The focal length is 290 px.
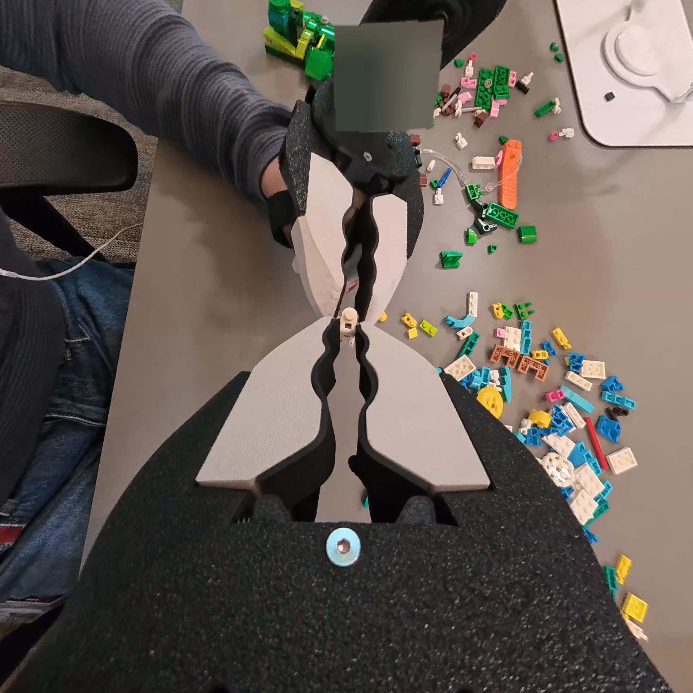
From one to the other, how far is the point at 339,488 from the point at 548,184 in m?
0.368

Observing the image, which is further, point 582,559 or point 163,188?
point 163,188

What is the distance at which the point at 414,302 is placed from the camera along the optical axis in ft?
0.898

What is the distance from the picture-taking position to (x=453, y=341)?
0.272 meters

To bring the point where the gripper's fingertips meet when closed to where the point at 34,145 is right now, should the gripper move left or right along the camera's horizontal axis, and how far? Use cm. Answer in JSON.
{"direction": "left", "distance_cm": 30.1}

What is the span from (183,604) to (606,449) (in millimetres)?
356

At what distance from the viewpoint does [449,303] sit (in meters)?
0.277

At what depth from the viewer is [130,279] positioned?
0.389 m

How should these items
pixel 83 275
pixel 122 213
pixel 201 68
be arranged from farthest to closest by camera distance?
pixel 122 213, pixel 83 275, pixel 201 68

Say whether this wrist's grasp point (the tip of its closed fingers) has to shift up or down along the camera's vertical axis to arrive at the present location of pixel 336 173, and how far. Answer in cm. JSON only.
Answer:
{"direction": "up", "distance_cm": 8.6}

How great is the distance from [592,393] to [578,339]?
54 millimetres

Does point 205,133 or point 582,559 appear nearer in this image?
point 582,559

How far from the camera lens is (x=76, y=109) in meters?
1.007

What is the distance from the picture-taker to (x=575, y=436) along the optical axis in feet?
0.886

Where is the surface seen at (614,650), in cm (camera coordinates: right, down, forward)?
(3.9, 4.4, 4.2)

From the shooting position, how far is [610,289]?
296 millimetres

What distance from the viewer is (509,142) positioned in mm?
293

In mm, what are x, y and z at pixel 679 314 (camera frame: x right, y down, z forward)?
(343, -33, 299)

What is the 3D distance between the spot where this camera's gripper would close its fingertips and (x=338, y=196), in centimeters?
7.3

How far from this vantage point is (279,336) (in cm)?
25.7

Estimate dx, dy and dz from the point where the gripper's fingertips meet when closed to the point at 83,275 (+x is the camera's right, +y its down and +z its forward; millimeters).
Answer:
(-339, -81, 231)

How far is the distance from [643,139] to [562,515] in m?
0.470

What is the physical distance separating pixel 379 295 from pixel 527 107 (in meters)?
0.336

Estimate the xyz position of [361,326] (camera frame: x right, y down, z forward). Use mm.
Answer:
(6, -8, 119)

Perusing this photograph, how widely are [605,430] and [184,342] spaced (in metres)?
0.388

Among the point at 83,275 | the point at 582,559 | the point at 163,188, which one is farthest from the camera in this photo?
the point at 83,275

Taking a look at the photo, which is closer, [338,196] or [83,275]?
[338,196]
